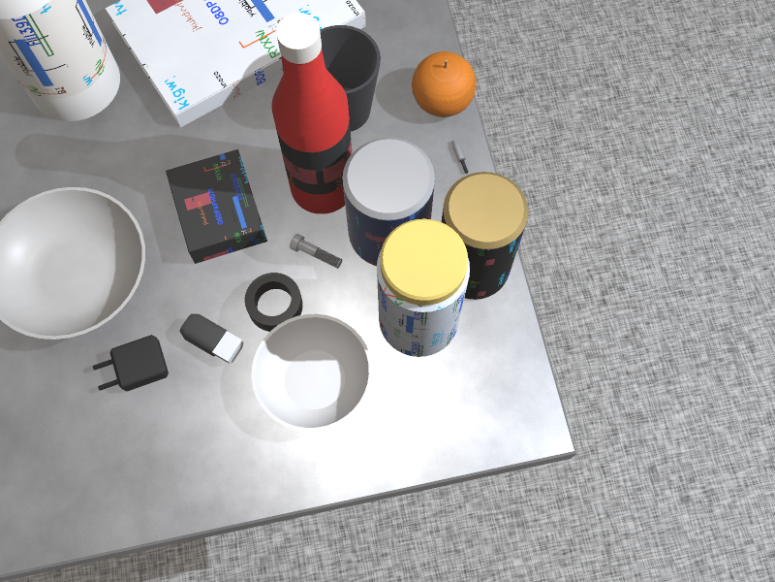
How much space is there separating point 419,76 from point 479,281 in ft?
0.68

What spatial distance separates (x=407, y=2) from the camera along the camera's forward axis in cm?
90.1

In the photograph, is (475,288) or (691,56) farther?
(691,56)

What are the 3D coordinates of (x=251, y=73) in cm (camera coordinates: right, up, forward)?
(-12.9, 20.7, 84.7)

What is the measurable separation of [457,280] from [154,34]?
0.43 meters

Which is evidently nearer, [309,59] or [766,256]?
[309,59]

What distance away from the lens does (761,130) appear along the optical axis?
1550 millimetres

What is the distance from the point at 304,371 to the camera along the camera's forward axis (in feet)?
2.51

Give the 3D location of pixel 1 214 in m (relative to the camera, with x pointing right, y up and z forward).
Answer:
(-0.356, 0.070, 0.821)

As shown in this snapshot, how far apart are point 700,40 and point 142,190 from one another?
117.6 centimetres

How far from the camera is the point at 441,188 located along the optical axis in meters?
0.83

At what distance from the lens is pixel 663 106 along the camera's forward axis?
156.8 cm

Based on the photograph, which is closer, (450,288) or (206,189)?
(450,288)

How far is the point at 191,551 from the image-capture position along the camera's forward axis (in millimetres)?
1309

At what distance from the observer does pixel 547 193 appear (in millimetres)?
1509

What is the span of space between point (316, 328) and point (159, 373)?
137 millimetres

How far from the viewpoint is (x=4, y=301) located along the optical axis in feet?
2.52
